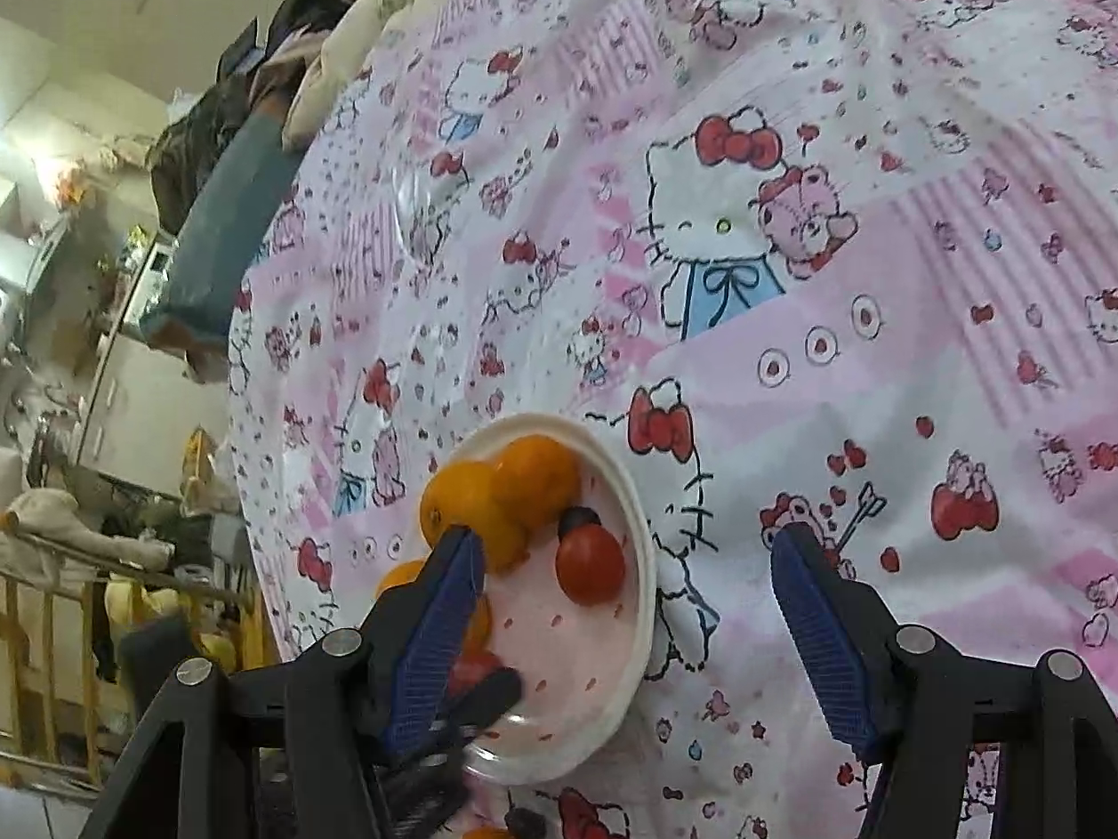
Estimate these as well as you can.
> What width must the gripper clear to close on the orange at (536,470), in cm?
My estimate is 4.4 centimetres.
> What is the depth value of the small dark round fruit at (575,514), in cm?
I'd say 26.3 centimetres.
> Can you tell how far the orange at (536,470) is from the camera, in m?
0.257 metres.
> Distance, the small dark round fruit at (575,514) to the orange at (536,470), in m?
It's about 0.030 metres.
